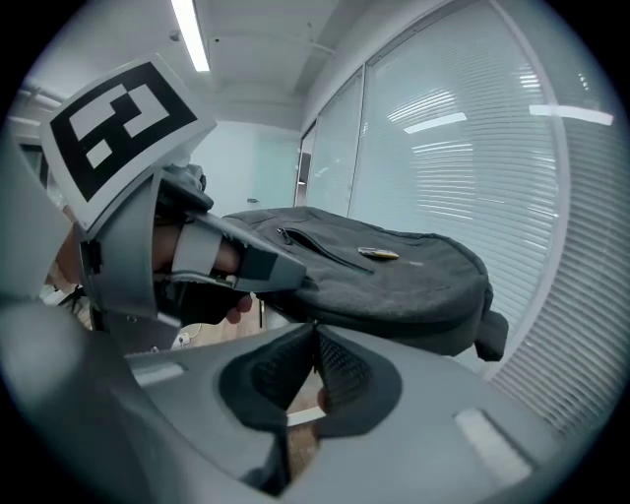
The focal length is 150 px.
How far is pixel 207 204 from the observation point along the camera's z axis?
60 millimetres

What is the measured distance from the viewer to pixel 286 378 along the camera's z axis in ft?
0.234

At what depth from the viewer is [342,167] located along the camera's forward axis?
1.176 meters

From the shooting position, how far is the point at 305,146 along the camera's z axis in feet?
8.174

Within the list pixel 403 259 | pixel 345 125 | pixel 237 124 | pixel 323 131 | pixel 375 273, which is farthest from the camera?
pixel 237 124

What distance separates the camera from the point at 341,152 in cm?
119.0

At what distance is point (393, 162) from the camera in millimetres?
693

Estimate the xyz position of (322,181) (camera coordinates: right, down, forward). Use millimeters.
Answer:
(71, -780, 1568)

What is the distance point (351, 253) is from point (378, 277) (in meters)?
0.066

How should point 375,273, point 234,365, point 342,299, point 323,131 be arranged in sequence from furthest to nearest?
point 323,131
point 375,273
point 342,299
point 234,365

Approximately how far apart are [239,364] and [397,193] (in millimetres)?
858

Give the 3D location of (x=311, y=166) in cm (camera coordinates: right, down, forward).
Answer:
(-6.2, -118.7, 192.1)

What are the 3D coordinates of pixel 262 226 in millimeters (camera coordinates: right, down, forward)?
(-94, -43, 250)

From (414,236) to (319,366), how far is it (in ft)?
1.130

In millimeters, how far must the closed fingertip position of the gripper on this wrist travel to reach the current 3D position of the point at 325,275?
61

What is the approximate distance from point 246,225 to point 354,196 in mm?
952

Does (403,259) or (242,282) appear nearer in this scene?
(242,282)

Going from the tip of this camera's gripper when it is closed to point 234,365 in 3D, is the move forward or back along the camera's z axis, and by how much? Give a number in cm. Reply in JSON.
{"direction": "back", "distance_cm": 5.9}

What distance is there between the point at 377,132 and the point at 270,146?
7.985 ft

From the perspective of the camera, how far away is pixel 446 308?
0.266 ft

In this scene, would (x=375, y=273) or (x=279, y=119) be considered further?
(x=279, y=119)

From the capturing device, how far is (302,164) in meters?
2.631

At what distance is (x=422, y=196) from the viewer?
0.556 metres

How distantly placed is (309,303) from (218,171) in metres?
3.192

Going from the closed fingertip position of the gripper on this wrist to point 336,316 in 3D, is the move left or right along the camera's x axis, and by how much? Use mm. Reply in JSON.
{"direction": "right", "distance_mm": 22}

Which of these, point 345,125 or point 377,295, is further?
point 345,125

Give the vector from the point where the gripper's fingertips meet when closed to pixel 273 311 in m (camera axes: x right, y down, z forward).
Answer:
(-0.033, 0.003, 0.024)
